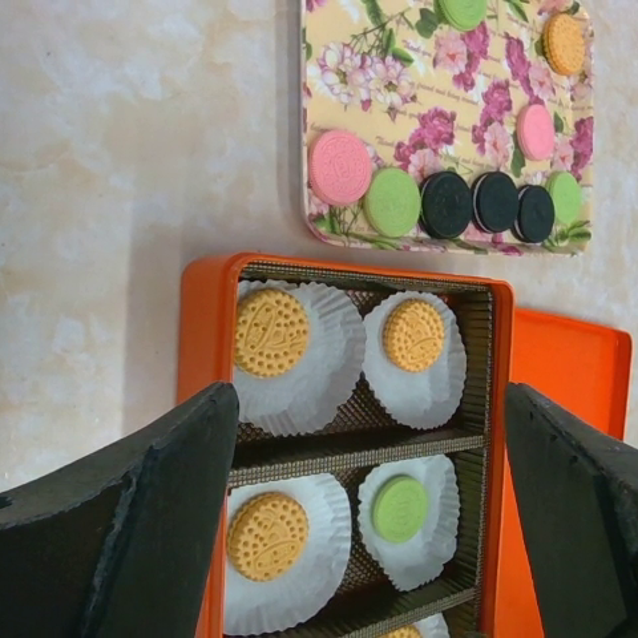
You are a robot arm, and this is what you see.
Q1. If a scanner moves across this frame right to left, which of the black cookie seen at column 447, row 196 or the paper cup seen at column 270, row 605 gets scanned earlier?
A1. The black cookie.

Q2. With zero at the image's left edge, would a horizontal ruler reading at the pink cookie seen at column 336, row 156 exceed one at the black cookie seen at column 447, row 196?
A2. No.

